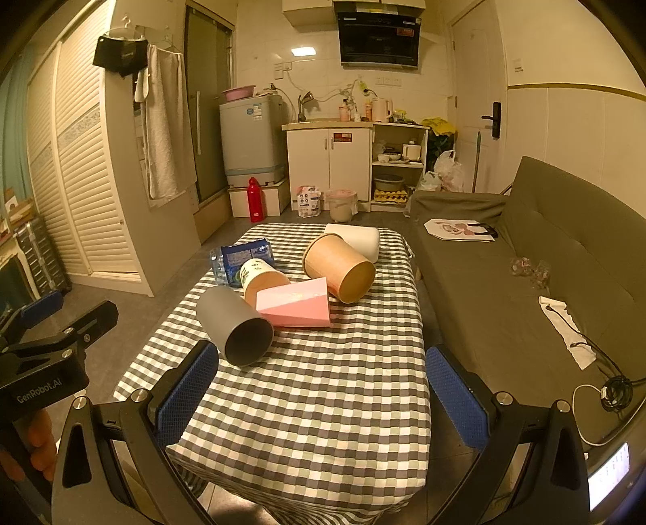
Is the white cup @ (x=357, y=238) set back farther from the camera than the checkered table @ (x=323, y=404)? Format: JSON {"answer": true}
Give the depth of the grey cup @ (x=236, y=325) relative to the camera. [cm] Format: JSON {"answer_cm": 25.0}
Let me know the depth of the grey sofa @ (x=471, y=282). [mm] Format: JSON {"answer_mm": 730}
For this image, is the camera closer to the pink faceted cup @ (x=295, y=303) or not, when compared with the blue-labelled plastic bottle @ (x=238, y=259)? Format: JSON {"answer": true}
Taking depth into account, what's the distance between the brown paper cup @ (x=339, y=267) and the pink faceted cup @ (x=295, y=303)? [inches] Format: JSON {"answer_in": 3.3}
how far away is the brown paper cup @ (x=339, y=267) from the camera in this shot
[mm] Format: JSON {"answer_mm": 347}
